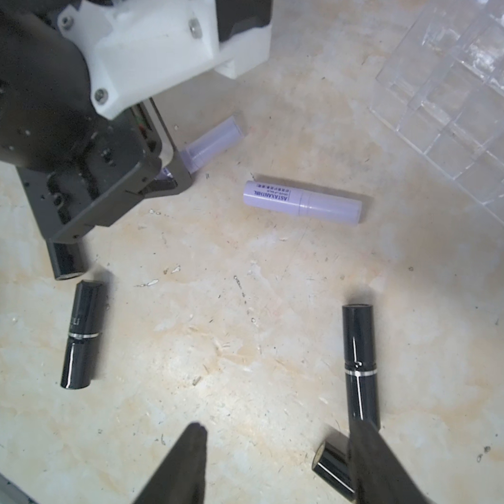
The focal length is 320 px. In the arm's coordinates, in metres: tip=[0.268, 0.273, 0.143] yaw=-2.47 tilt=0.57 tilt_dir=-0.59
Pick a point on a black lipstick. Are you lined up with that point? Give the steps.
Black lipstick: pixel (334, 468)
Where the gripper would land: (313, 339)
Gap right in the image ≈ 0.015 m
Gap up in the image ≈ -0.071 m
Image right, in the arm's axes = (cos(yaw), sin(yaw)) = (cos(-2.47), sin(-2.47)) = (-0.783, -0.622)
Image up, in the arm's axes = (-sin(yaw), cos(yaw)) = (0.622, -0.783)
Move = gap right · image right + gap up · image up = 0.015 · (-0.783, -0.622) + (-0.071) · (0.622, -0.783) = (-0.056, 0.046) m
Target = tip + move = (0.268, 0.273) + (-0.056, 0.046) = (0.212, 0.319) m
Length of the move = √((-0.056)² + 0.046²) = 0.072 m
Lined up (within 0.02 m)? 0.072 ≥ 0.02, so no
